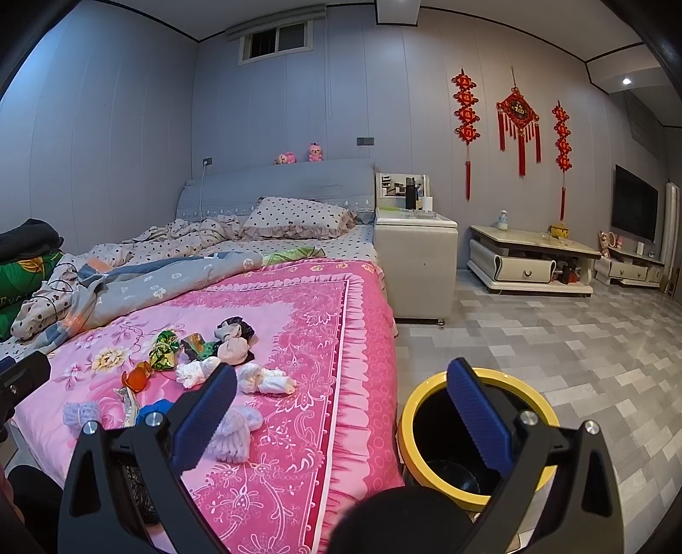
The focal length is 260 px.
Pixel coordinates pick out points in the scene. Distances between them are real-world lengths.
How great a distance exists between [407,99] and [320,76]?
2.917ft

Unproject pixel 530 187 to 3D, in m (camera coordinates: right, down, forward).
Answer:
(1.971, -1.074, 2.040)

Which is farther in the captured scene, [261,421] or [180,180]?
[180,180]

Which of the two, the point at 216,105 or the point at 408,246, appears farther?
the point at 216,105

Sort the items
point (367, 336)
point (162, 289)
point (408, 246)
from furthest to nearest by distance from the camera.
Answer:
1. point (408, 246)
2. point (162, 289)
3. point (367, 336)

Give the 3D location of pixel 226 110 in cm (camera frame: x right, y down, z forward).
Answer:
(-123.6, -196.1, 215.2)

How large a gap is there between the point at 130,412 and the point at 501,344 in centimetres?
155.2

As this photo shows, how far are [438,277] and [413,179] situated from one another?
3.125ft

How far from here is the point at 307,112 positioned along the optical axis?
6.931ft

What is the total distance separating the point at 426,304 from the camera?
145.0cm

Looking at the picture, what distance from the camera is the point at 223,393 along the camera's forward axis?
0.10 meters

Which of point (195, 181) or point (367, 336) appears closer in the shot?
point (367, 336)

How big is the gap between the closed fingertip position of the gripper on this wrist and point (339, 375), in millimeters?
263

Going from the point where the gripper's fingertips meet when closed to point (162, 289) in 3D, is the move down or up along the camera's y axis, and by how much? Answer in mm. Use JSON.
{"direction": "up", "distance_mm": 41}

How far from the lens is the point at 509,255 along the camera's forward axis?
5.810ft

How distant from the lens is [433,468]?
44.4cm

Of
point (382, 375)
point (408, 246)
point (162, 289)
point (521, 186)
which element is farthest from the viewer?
point (521, 186)

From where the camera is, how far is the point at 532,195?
2.06 m

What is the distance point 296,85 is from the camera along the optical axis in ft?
6.58

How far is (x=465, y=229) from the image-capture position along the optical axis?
91.54 inches

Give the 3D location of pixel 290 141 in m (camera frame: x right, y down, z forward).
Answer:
(-0.493, -1.461, 2.245)

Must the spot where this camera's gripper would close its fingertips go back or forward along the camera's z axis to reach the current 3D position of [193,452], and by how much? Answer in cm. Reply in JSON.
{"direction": "back", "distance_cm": 6.3}

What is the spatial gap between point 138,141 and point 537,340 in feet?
11.37

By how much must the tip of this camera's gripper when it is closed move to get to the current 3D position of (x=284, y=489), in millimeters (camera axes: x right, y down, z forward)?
(-54, 147, 59)

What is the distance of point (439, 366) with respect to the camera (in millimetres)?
1133

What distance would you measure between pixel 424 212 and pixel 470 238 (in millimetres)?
1111

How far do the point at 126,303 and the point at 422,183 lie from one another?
216.0cm
